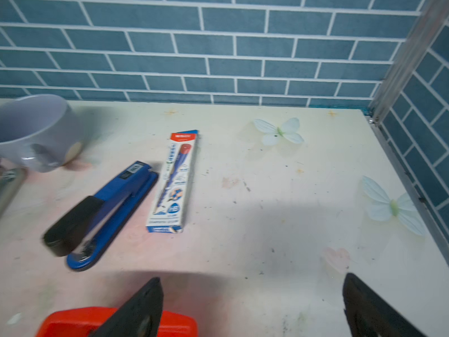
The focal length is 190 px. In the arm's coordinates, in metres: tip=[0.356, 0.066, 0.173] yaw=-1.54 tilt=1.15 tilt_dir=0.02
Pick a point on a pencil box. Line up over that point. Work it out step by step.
Pencil box: pixel (173, 180)
Going straight down, the gripper lands at: (244, 316)
Gap right in the picture ≈ -0.116 m
Gap up in the picture ≈ 0.168 m
Picture right, in the arm's axes = (cos(yaw), sin(yaw)) = (cos(-1.54), sin(-1.54)) = (0.031, -1.000)
Picture up, in the arm's axes = (-sin(yaw), cos(yaw)) = (1.000, 0.031)
Move = gap right × picture right + gap up × picture up = -0.116 × (0.031, -1.000) + 0.168 × (1.000, 0.031) = (0.164, 0.121) m
Target = tip + move = (0.356, 0.066) + (0.164, 0.121) = (0.520, 0.187) m
Length of the move = √(0.164² + 0.121²) = 0.204 m
Lined up already (within 0.02 m)? 0.204 ≥ 0.02, so no
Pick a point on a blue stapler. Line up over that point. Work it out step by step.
Blue stapler: pixel (107, 210)
Going straight down, the gripper lands at: (244, 316)
Gap right in the picture ≈ -0.183 m
Gap up in the picture ≈ 0.107 m
Picture right, in the arm's axes = (cos(yaw), sin(yaw)) = (cos(-1.54), sin(-1.54)) = (0.031, -1.000)
Picture up, in the arm's axes = (-sin(yaw), cos(yaw)) = (1.000, 0.031)
Move = gap right × picture right + gap up × picture up = -0.183 × (0.031, -1.000) + 0.107 × (1.000, 0.031) = (0.101, 0.186) m
Target = tip + move = (0.356, 0.066) + (0.101, 0.186) = (0.457, 0.252) m
Length of the move = √(0.101² + 0.186²) = 0.212 m
Lined up already (within 0.02 m)? 0.212 ≥ 0.02, so no
